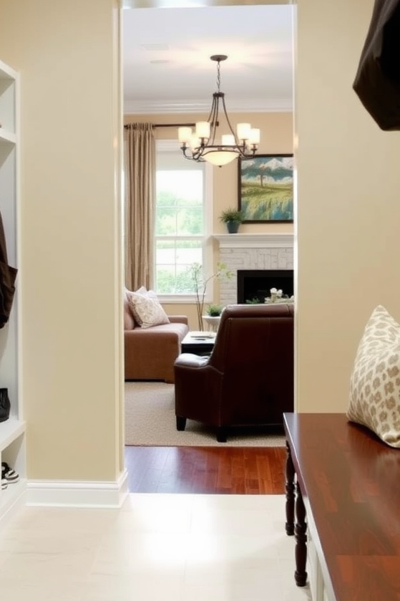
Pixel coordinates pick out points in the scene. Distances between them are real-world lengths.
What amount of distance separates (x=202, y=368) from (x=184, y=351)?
1635mm

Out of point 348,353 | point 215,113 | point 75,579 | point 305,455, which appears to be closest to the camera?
point 305,455

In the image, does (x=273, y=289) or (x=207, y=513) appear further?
(x=273, y=289)

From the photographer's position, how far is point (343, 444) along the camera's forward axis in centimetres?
255

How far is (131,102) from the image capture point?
889cm

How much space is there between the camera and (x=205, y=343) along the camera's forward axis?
6786 millimetres

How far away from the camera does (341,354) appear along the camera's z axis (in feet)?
12.2

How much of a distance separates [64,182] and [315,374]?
145 cm

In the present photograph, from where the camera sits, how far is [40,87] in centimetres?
377

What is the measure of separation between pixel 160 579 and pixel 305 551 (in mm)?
529

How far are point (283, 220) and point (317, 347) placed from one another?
543cm

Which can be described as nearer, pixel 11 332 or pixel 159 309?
pixel 11 332

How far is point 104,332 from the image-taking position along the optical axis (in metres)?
3.79

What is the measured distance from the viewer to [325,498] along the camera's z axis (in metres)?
2.00

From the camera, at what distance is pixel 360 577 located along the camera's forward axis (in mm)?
1515

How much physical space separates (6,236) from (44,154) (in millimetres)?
422

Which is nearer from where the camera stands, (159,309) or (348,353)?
(348,353)

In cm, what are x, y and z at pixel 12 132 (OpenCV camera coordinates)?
(-85, -76, 366)

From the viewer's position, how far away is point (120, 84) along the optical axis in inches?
155

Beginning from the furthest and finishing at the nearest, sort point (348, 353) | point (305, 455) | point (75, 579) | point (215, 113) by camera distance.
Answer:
point (215, 113), point (348, 353), point (75, 579), point (305, 455)

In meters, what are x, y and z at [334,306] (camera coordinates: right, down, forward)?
(0.61, 0.03, 3.72)

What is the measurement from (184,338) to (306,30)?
4348 millimetres

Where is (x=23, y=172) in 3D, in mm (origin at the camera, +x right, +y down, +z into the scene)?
(-823, -595, 3782)
